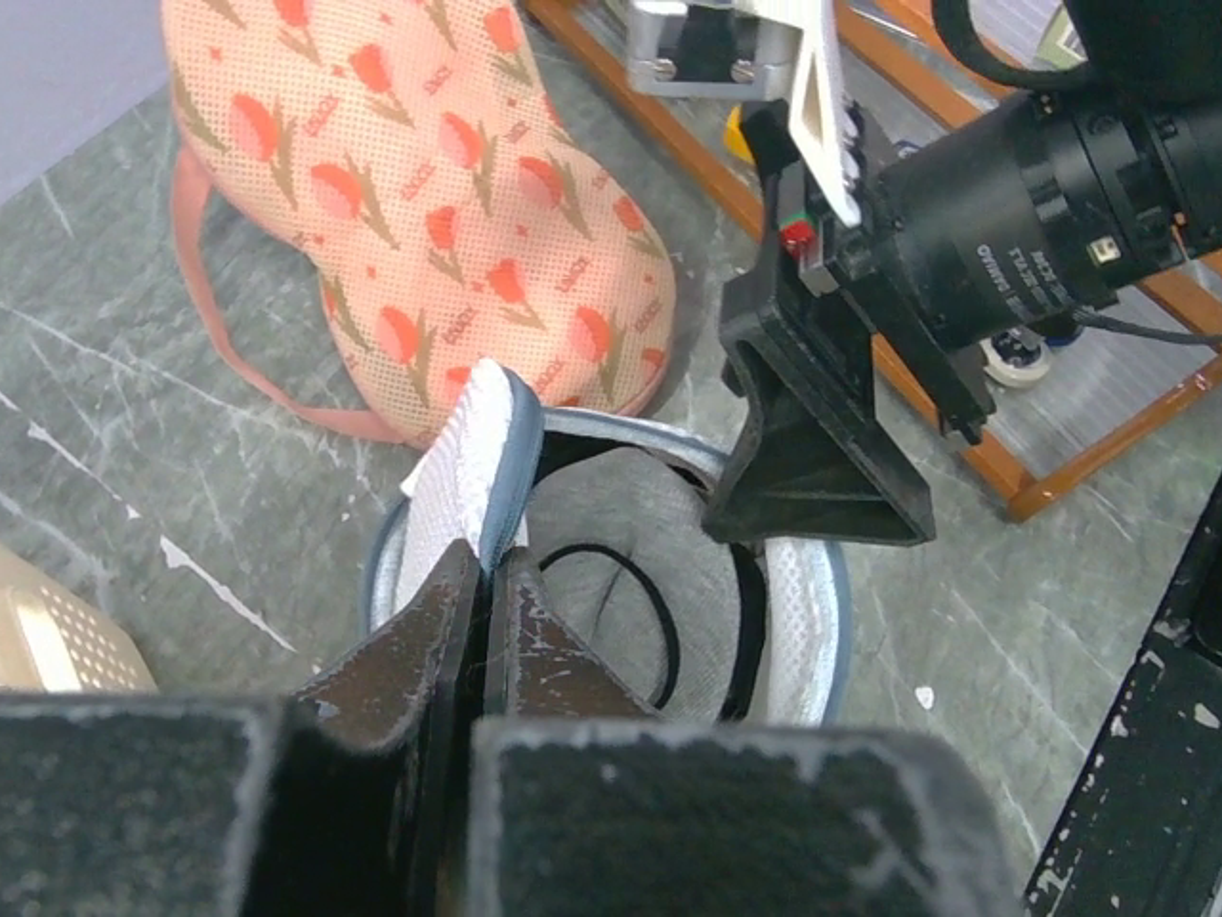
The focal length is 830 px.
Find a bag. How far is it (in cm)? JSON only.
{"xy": [373, 132], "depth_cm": 39.5}
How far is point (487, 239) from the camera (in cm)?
42.3
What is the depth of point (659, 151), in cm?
55.3
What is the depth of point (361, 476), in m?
0.46
